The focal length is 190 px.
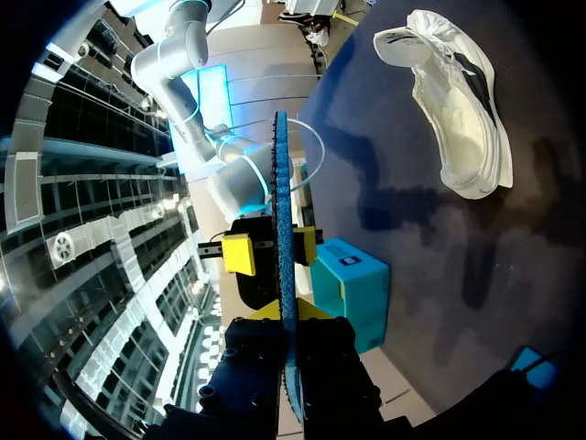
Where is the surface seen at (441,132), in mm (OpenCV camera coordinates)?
(175, -107, 155)

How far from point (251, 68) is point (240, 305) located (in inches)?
120.89

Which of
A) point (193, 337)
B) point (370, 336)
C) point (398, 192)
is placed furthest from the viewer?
point (193, 337)

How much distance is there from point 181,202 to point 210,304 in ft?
13.478

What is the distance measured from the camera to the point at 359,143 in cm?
48.2

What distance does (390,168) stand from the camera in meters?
0.382

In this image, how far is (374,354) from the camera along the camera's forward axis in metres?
0.551

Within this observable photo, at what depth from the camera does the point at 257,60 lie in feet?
5.613

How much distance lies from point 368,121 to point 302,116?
23.32 inches

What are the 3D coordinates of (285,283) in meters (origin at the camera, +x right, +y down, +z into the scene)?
(-0.003, 0.026, 0.081)

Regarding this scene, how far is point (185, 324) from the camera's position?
17.837ft

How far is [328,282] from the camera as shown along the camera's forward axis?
824 mm

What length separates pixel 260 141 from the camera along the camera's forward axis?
208.4 cm

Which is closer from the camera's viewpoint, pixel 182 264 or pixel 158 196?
pixel 158 196

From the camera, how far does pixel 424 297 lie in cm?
32.4

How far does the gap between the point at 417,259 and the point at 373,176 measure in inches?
9.32

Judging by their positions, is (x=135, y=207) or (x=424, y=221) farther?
(x=135, y=207)

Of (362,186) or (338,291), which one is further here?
(338,291)

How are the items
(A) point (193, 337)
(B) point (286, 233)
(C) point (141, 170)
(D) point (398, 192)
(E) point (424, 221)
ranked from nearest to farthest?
(B) point (286, 233), (E) point (424, 221), (D) point (398, 192), (C) point (141, 170), (A) point (193, 337)

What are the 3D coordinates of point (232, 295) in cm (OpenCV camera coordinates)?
(-84.3, 101.1, 254.2)

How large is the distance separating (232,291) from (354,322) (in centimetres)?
246.4

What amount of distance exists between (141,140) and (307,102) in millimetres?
6503

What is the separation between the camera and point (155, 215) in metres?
5.214
